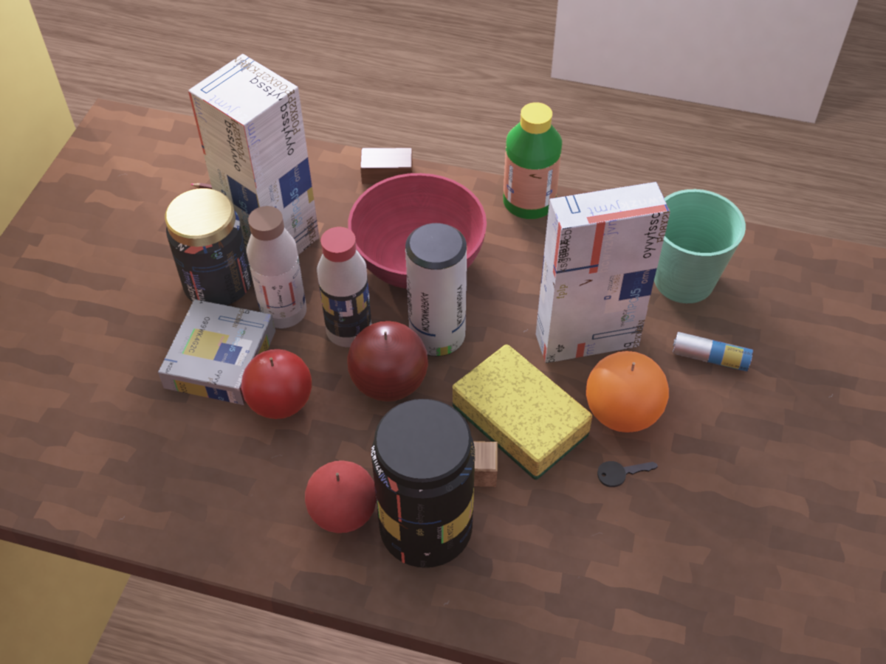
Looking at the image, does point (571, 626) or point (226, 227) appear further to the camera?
point (226, 227)

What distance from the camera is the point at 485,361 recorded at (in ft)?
3.212

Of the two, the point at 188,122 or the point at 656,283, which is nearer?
the point at 656,283

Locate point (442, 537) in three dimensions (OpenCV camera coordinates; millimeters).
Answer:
(0, 161, 849)

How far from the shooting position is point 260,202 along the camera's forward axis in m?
1.003

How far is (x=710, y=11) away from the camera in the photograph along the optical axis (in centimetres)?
226.5

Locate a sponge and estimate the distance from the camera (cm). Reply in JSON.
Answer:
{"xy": [521, 411], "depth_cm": 94.6}

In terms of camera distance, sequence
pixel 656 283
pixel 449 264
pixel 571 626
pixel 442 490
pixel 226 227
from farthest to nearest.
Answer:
pixel 656 283
pixel 226 227
pixel 449 264
pixel 571 626
pixel 442 490

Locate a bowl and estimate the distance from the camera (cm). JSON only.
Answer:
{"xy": [407, 211], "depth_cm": 110.9}

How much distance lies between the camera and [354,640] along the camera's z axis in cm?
170.3

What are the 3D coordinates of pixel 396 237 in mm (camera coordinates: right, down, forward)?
(-48, -96, 1107)

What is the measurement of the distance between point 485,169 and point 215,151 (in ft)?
4.551

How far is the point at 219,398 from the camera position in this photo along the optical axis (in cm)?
99.1

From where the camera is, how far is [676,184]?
2.305 m

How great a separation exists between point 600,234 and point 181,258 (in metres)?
0.389

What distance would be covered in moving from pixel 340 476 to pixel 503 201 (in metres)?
0.396

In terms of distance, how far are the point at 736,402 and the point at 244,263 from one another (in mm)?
480

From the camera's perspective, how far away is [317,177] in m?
1.168

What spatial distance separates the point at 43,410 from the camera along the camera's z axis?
3.243 feet
